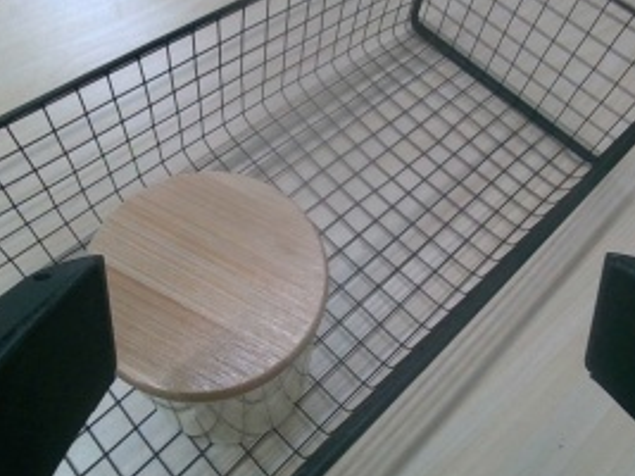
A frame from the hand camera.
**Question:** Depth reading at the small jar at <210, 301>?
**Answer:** 13.4 cm.

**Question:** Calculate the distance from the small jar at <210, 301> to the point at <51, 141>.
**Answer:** 18.0 cm.

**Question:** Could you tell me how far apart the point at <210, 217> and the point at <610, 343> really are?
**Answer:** 10.2 cm.

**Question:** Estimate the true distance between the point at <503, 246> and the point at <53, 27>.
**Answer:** 28.3 cm.

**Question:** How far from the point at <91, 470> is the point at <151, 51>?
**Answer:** 16.0 cm.

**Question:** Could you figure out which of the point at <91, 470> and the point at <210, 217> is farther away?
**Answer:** The point at <91, 470>.

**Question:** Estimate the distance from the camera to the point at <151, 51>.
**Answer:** 19.3 cm.

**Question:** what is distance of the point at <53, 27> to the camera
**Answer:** 29.9 cm.

